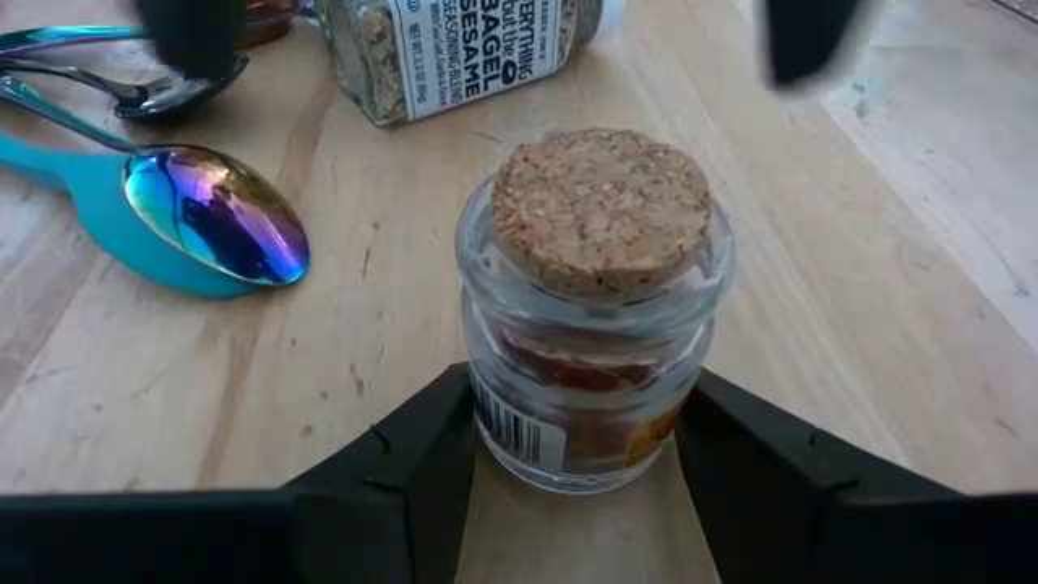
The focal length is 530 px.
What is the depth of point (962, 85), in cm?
22.4
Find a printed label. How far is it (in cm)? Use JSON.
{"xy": [477, 46], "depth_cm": 17.4}
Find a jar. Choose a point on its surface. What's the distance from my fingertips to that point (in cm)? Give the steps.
Where the fingertips would meet: pixel (572, 383), depth ≈ 10.9 cm
Jar: pixel (589, 341), depth ≈ 7.1 cm
Forward = object depth - fingertip depth = 7.1 - 10.9 = -3.8 cm
Right of the fingertips ≈ -0.1 cm
Down from the fingertips ≈ -1.2 cm
Straight-line distance = sqrt(forward^2 + right^2 + down^2) = sqrt((-3.8)^2 + (-0.1)^2 + (-1.2)^2) = 4.0 cm
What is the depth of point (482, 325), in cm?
8.1
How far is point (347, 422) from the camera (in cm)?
10.8
